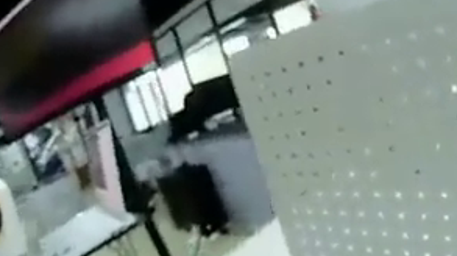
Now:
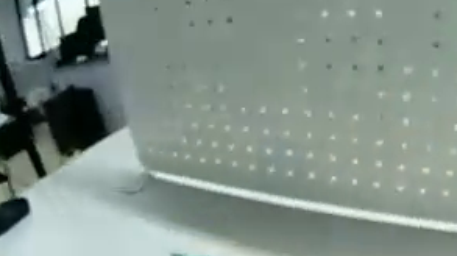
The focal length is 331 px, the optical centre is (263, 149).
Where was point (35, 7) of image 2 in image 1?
[135, 81]
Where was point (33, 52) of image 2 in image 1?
[139, 126]
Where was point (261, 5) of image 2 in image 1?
[442, 135]
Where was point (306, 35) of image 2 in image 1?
out of view
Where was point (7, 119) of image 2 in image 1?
[134, 220]
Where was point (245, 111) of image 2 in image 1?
[422, 239]
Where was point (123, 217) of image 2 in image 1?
out of view
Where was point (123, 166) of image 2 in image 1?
out of view
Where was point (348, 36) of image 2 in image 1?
out of view
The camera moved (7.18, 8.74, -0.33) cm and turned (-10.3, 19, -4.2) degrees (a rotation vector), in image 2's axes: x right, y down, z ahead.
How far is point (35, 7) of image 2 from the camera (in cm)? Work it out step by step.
In image 1: (135, 81)
Lens distortion: too large to triangulate
Depth ≈ 433.4 cm
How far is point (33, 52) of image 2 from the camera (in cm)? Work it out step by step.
In image 1: (139, 126)
Lens distortion: too large to triangulate
Depth ≈ 438.0 cm
